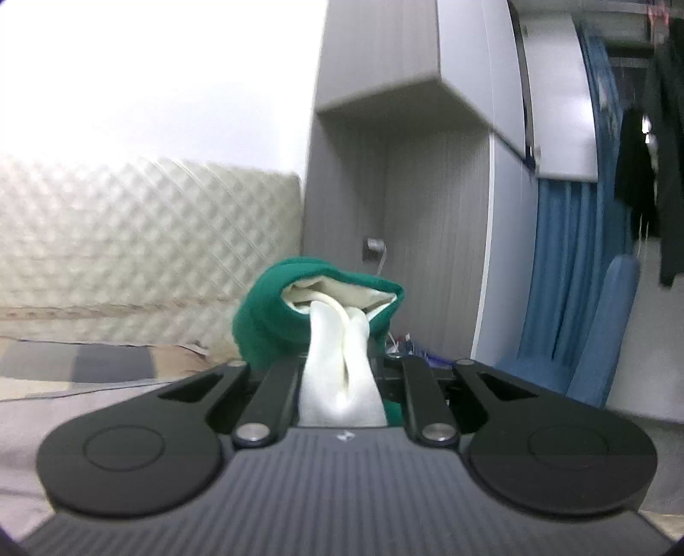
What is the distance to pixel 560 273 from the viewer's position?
1.446m

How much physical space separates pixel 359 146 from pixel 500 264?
2.283 ft

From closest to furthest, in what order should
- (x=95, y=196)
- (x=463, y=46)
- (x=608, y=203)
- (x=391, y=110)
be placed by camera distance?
1. (x=95, y=196)
2. (x=463, y=46)
3. (x=391, y=110)
4. (x=608, y=203)

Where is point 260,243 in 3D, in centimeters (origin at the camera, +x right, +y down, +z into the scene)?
(-24.0, -6.9, 86.9)

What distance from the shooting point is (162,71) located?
2.119 feet

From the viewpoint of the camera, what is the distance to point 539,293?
152.4 centimetres

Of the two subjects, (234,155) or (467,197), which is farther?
(467,197)

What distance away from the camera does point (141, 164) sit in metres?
0.616

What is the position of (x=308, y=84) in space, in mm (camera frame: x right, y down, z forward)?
(-132, -651, 972)

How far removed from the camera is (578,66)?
3.750 feet

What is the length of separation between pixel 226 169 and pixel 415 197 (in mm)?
709

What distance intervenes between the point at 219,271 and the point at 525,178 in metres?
1.308

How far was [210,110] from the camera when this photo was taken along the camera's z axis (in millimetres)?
773

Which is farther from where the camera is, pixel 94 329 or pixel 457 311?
pixel 457 311

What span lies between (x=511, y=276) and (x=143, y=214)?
4.391 ft

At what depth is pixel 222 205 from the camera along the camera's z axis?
77.7 centimetres

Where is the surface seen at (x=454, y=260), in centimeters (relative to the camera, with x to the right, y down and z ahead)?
(38.7, -2.6, 107.0)

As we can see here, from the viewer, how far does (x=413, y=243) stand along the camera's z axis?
1.190 metres

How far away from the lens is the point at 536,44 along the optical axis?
128.1 cm

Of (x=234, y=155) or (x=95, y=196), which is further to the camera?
(x=234, y=155)

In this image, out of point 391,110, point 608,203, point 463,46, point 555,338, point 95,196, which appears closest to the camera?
point 95,196

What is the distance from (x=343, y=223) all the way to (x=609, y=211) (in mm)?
1371

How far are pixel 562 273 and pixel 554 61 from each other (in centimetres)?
125.8
